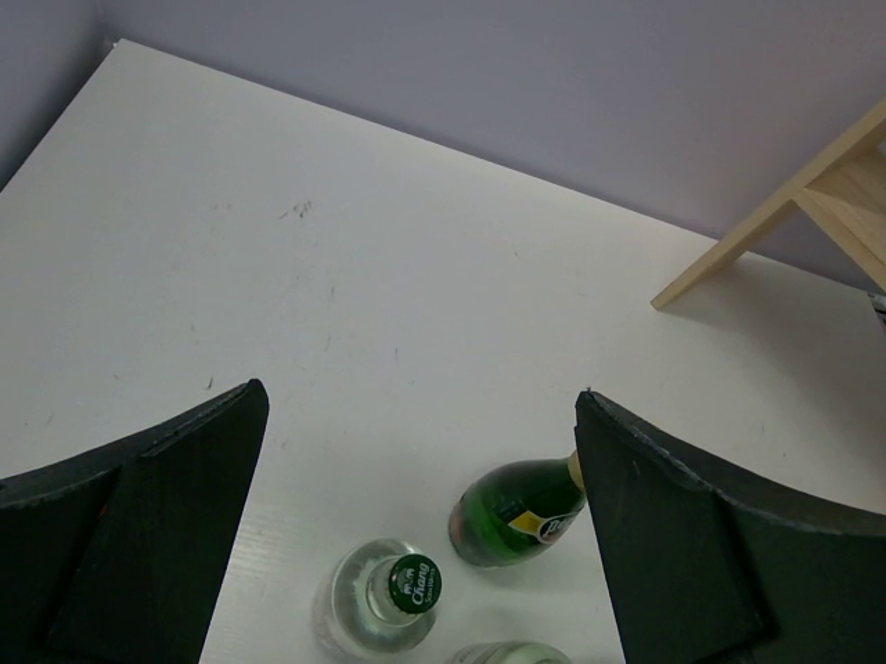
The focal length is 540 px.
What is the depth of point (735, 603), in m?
0.07
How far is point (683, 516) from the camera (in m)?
0.08
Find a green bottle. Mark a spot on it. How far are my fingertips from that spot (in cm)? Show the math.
Where the fingertips would meet: at (419, 400), depth ≈ 14.9 cm
Green bottle: at (521, 505), depth ≈ 35.3 cm
Ahead = object depth - fingertip depth = 35.3 - 14.9 = 20.4 cm
Right of the fingertips ≈ 5.8 cm
Down from the fingertips ≈ 9.3 cm
Total distance = √(ahead² + right² + down²) = √(20.4² + 5.8² + 9.3²) = 23.2 cm
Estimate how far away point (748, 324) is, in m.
0.71
